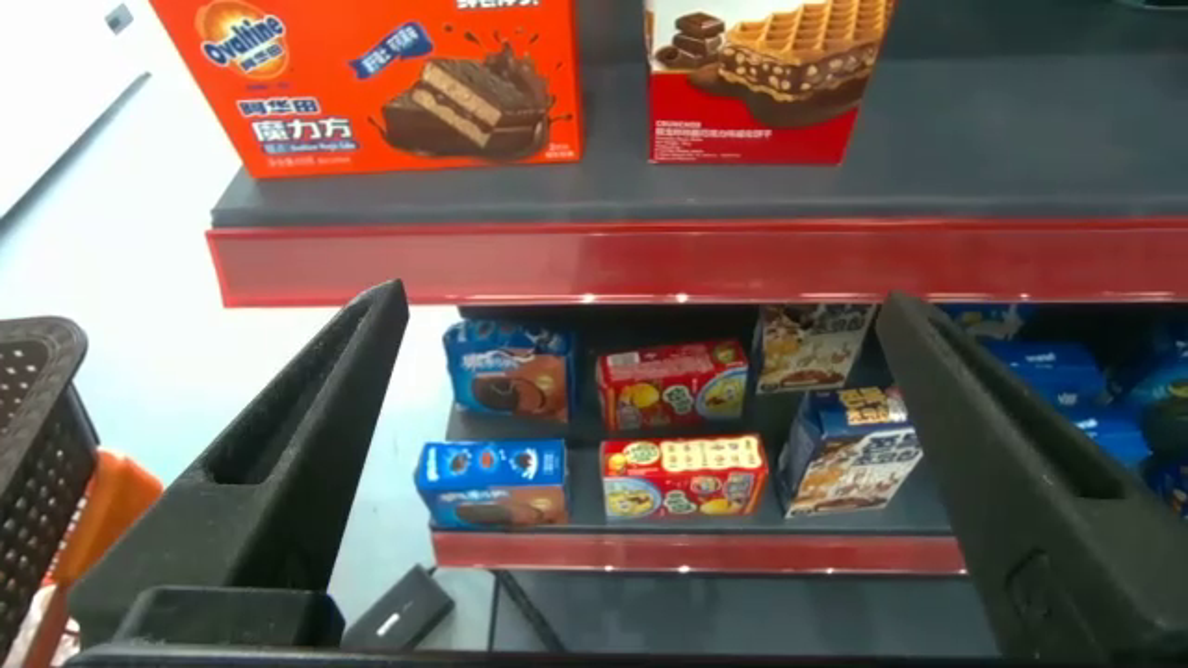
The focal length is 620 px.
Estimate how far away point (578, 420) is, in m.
0.67
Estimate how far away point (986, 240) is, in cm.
28.1
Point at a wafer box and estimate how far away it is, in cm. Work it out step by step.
Pixel: (761, 64)
Edge pixels: (650, 82), (867, 82)
Span in pixels = 867 − 650 = 217 px
Real span ≈ 9.3 cm
Distance from the camera = focal length × real span / span in pixels = 620 × 9.3 / 217 = 26.6 cm
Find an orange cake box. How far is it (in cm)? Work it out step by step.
Pixel: (353, 84)
Edge pixels: (203, 89), (578, 89)
Span in pixels = 578 − 203 = 375 px
Real span ≈ 17.0 cm
Distance from the camera = focal length × real span / span in pixels = 620 × 17.0 / 375 = 28.1 cm
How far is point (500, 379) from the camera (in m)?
0.64
